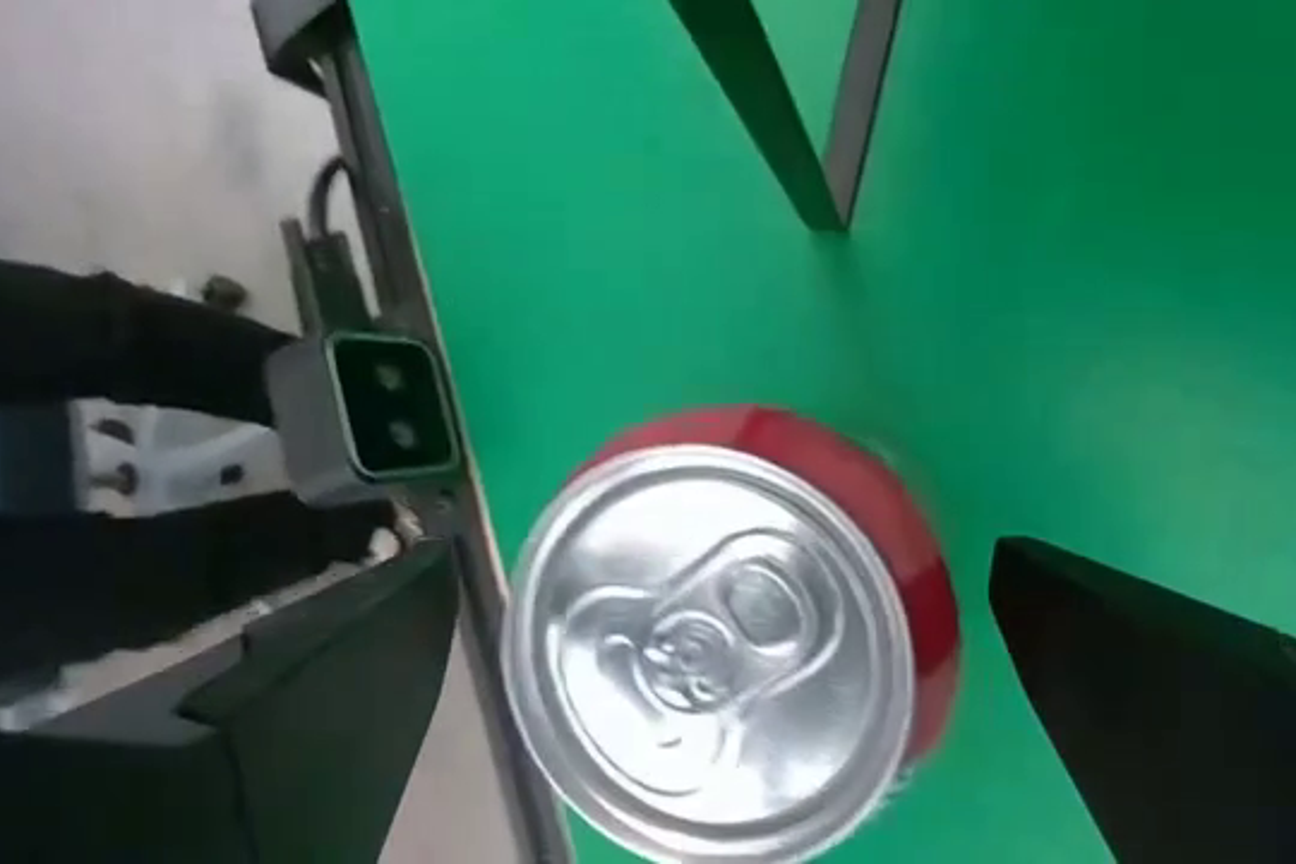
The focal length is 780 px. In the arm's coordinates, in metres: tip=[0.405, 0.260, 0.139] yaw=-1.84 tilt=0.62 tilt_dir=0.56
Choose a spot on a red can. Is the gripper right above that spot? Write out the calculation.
Red can: at (714, 637)
Going straight down, the gripper lands at: (720, 567)
Gap right in the picture: about 0.004 m
Gap up in the picture: about -0.007 m
Picture right, in the arm's axes = (cos(yaw), sin(yaw)) = (cos(-1.84), sin(-1.84)) = (-0.266, -0.964)
Picture up, in the arm's axes = (-sin(yaw), cos(yaw)) = (0.964, -0.266)
Move = gap right * picture right + gap up * picture up = 0.004 * (-0.266, -0.964) + (-0.007) * (0.964, -0.266) = (-0.008, -0.002) m
Goal = tip + move = (0.405, 0.260) + (-0.008, -0.002) = (0.397, 0.258) m
Length of the move = sqrt((-0.008)^2 + (-0.002)^2) = 0.008 m
Lined up (within 0.02 m)? 0.008 < 0.02, so yes
